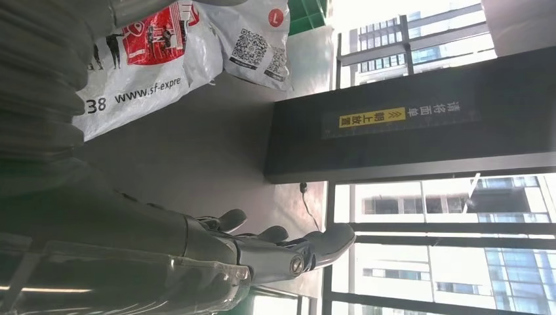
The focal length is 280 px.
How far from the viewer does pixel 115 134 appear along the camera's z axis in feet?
0.749

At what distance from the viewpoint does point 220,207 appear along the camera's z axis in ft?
1.130

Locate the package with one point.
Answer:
(191,49)
